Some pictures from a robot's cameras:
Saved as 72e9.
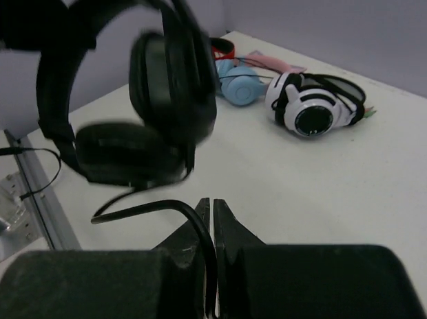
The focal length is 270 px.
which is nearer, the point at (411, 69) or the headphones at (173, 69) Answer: The headphones at (173, 69).
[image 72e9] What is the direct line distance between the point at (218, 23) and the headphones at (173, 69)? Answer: Approximately 828 mm.
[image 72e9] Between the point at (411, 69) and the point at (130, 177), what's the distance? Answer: Approximately 620 mm.
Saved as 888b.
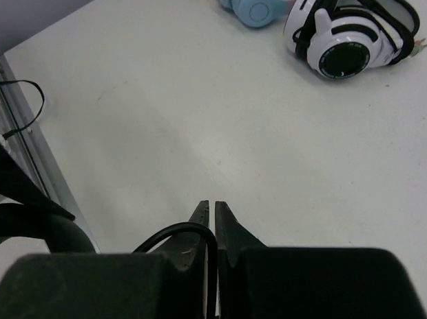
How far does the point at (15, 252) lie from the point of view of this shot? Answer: Approximately 381 mm.
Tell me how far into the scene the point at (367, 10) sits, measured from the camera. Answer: Approximately 414 mm.
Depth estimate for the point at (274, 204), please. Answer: Approximately 364 mm.
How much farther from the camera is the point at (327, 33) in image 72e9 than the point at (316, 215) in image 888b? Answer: 306 mm.
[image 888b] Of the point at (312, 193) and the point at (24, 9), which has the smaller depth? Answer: The point at (312, 193).
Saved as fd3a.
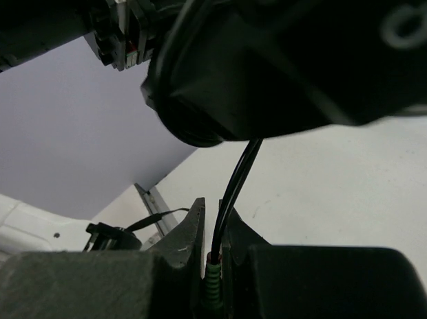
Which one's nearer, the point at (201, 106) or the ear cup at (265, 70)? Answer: The ear cup at (265, 70).
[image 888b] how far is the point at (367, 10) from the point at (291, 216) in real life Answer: Approximately 340 mm.
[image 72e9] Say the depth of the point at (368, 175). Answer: Approximately 450 mm.
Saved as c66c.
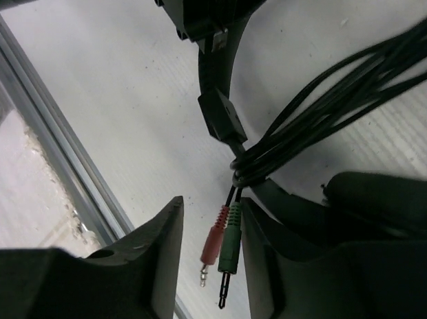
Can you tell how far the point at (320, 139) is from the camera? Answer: Approximately 155 mm.
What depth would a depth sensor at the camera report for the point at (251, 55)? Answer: Approximately 179 mm.
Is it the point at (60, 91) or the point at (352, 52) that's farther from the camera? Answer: The point at (60, 91).
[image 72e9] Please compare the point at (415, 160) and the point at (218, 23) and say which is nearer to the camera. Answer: The point at (415, 160).
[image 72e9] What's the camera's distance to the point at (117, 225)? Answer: Approximately 450 mm.
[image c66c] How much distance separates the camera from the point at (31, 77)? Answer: Approximately 265 mm.
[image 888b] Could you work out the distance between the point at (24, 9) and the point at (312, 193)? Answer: Approximately 690 mm.
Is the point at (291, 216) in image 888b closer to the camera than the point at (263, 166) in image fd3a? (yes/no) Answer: Yes.
